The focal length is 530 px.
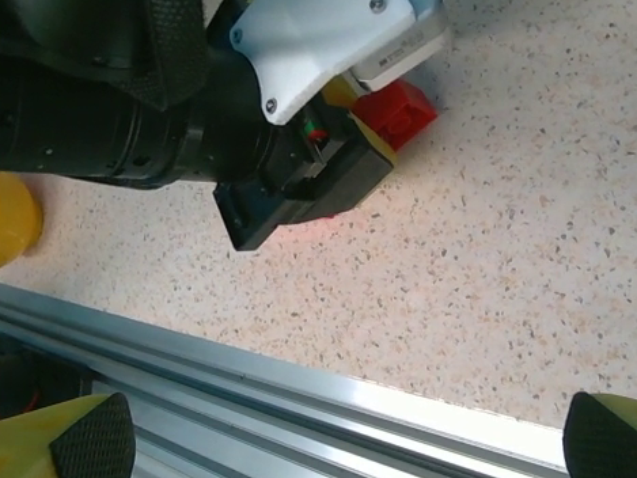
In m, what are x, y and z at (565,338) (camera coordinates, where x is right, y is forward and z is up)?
(0.116, 0.246, -0.047)

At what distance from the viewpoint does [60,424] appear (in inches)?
3.11

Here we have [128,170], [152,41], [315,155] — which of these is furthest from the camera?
[315,155]

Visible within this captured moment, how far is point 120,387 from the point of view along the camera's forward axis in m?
0.459

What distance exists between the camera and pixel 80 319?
0.501 meters

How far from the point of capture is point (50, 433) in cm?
7.6

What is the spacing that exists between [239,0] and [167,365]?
294 mm

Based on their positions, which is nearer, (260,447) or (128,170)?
(128,170)

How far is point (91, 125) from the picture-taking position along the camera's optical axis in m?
0.167

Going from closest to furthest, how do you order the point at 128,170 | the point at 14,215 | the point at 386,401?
1. the point at 128,170
2. the point at 386,401
3. the point at 14,215

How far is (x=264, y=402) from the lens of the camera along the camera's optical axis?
0.363m

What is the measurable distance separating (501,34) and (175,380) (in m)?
0.333

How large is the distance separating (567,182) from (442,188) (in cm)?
6.5

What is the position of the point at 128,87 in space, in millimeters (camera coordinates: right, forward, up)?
(-54, 151, 43)

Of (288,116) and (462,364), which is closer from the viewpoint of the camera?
(288,116)

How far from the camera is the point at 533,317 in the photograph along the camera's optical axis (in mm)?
256

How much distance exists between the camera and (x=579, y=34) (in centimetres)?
24.7

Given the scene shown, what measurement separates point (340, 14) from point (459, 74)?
0.402 ft

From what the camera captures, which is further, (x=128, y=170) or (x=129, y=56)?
(x=128, y=170)

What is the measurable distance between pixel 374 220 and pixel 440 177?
48 millimetres

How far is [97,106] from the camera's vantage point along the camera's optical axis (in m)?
0.165

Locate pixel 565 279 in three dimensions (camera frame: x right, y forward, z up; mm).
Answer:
(117, 247, -19)

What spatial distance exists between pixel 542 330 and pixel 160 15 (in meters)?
0.216
